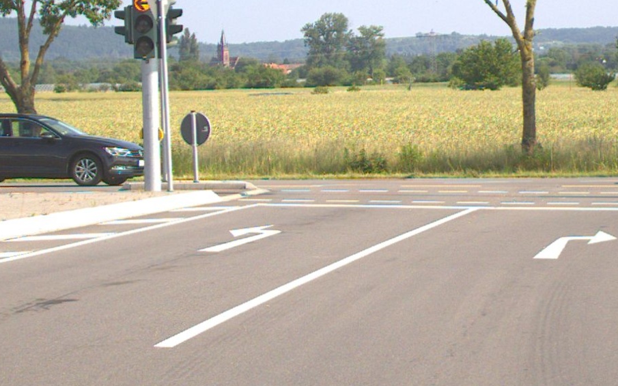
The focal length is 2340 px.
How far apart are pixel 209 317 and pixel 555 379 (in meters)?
4.45

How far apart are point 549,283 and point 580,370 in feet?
22.3

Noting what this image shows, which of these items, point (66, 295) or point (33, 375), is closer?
point (33, 375)

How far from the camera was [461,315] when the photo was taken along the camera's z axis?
17475mm

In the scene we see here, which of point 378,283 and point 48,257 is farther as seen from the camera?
point 48,257

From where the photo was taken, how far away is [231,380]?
13.0 metres

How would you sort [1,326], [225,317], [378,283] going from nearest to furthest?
1. [1,326]
2. [225,317]
3. [378,283]

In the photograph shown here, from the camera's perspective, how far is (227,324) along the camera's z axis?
652 inches

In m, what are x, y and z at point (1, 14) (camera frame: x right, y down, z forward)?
(-8.94, -5.17, 68.18)

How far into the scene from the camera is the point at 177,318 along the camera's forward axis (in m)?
17.1

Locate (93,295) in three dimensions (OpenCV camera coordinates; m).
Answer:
(-1.76, 0.83, 19.21)

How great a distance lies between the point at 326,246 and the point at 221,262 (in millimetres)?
2724

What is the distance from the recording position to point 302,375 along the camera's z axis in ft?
43.6

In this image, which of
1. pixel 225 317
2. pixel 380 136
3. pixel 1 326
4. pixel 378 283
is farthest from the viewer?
pixel 380 136

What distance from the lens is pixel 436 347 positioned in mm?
15108

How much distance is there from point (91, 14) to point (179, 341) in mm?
50851

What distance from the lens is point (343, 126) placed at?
7883cm

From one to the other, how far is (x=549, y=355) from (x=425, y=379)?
1.64 m

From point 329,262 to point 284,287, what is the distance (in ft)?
10.4

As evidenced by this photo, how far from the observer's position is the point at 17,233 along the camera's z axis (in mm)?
26631

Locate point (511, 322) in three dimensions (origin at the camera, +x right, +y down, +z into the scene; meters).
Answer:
(1.46, 0.93, 16.85)

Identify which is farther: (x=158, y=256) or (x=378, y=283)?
(x=158, y=256)

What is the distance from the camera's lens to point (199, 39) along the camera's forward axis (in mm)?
39819
